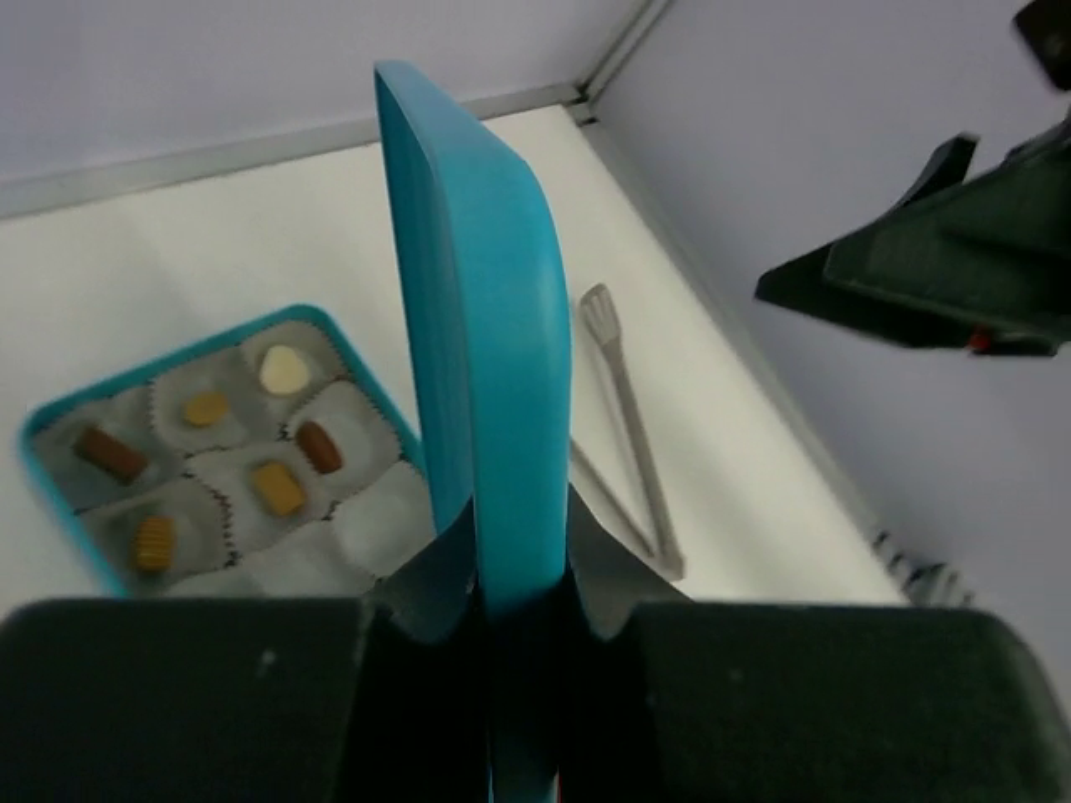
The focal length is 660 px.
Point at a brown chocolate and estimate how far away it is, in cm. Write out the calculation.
Location: (94, 447)
Opposite edges: (79, 438), (139, 473)
Size in pixels = sqrt((139 - 79)**2 + (473 - 438)**2) = 69 px
Physical size ~ 3.6 cm
Depth = focal length * physical size / size in pixels = 660 * 3.6 / 69 = 34.4 cm
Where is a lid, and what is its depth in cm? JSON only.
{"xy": [486, 296], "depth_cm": 7.0}
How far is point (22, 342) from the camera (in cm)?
38.0
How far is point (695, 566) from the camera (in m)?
0.583
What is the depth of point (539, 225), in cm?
7.4
